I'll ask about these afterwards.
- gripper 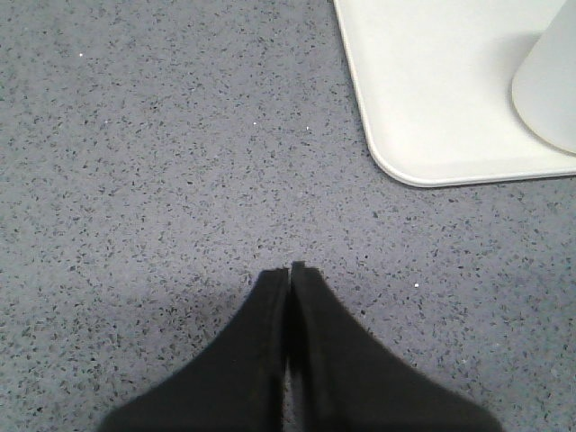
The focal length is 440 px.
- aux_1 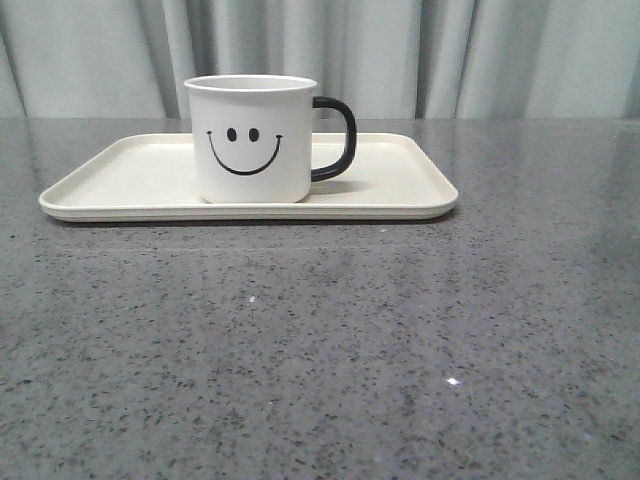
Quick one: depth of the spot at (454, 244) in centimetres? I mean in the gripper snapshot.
Approximately 25.9 centimetres.
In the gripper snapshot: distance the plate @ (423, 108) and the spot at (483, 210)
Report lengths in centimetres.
Just about 8.0 centimetres.
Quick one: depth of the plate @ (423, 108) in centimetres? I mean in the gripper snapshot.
Roughly 30.3 centimetres from the viewpoint.
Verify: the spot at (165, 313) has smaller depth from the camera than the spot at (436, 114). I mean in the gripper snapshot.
Yes
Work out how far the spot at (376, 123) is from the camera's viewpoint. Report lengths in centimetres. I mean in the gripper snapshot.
It's roughly 29.3 centimetres from the lens.
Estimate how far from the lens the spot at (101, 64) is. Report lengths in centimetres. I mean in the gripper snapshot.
Around 30.3 centimetres.
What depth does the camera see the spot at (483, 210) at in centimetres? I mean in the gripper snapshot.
Around 27.1 centimetres.
